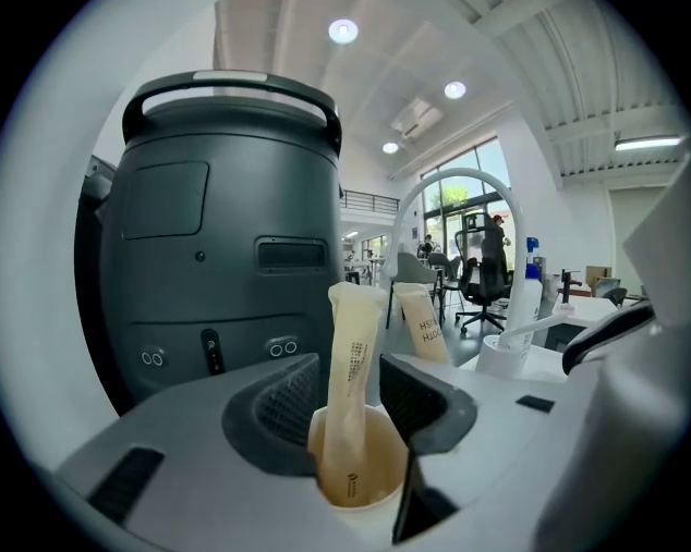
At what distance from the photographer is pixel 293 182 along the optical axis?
0.850 feet

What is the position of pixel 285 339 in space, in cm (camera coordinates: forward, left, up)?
(26.2, 10.3, -10.8)

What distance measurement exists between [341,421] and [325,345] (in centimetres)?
21.6

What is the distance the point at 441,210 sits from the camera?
507.8 centimetres

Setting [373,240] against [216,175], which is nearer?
[216,175]

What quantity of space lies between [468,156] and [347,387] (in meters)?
6.556

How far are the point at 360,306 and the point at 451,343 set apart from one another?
1676mm

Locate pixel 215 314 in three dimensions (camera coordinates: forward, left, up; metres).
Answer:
(0.207, 0.196, -0.058)

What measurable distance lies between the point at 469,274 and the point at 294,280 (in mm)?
1756

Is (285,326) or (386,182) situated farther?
(386,182)

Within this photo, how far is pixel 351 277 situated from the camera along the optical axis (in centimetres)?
110.8

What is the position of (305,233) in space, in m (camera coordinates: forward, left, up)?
(0.277, 0.069, 0.074)

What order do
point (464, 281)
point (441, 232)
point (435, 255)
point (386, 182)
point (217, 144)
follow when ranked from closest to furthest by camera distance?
point (217, 144) → point (464, 281) → point (435, 255) → point (441, 232) → point (386, 182)

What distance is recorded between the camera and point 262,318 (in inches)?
9.57

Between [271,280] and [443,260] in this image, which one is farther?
[443,260]

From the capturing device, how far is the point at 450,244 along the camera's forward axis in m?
4.829

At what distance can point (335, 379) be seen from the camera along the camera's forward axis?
0.327ft

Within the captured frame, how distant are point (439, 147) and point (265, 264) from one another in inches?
247.18

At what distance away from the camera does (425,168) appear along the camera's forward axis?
16.438 ft

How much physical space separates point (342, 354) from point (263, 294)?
19.2 cm

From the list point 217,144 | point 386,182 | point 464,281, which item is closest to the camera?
point 217,144

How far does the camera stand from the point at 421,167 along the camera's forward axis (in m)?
5.129

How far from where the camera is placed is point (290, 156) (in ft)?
0.824
